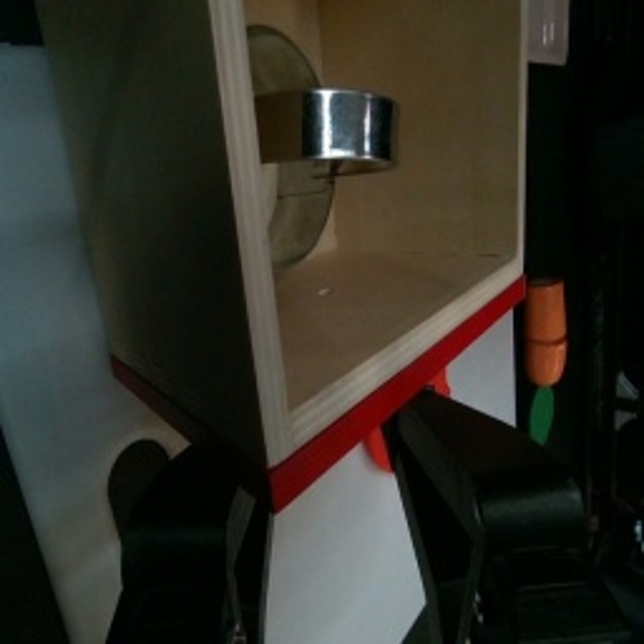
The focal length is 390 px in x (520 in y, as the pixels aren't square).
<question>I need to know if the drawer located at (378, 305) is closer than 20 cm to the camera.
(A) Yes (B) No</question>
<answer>A</answer>
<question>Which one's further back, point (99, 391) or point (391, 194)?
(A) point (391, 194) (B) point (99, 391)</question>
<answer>A</answer>
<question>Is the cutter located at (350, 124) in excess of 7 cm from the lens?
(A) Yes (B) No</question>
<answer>A</answer>
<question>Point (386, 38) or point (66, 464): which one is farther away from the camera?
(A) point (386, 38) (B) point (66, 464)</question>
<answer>A</answer>
